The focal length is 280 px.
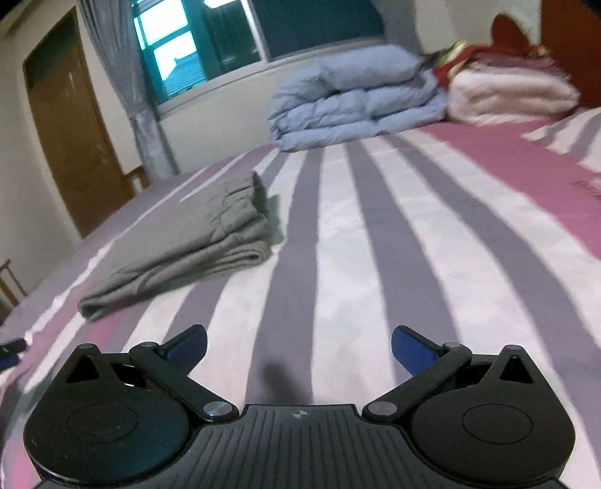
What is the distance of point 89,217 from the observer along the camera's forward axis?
1.867 meters

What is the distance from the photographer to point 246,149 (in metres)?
1.650

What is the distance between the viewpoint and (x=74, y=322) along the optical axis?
324 millimetres

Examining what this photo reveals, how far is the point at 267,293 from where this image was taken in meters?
0.254

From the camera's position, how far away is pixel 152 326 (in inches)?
10.15

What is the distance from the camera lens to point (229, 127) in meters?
1.572

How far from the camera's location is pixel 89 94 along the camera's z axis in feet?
4.346

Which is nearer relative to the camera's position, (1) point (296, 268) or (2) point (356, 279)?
(2) point (356, 279)

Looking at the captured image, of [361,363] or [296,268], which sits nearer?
[361,363]

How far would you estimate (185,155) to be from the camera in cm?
166.7

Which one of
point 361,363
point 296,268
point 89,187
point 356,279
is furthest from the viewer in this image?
point 89,187

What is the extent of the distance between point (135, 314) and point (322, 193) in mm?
312

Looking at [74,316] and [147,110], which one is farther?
[147,110]

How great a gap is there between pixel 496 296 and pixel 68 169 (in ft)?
8.665

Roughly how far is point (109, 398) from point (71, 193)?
2622 mm

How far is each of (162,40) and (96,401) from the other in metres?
2.137

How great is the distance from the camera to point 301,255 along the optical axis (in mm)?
289

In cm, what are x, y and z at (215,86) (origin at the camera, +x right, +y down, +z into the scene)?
(-53.9, -109.4, 145.3)

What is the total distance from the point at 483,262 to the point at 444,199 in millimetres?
129

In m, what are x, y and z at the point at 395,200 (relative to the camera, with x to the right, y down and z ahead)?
(0.117, -0.075, 0.329)

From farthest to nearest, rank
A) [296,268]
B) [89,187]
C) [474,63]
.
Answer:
[89,187]
[474,63]
[296,268]

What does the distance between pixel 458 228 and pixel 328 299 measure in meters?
0.148

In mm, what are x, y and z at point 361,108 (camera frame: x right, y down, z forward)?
(171, -437, 706)
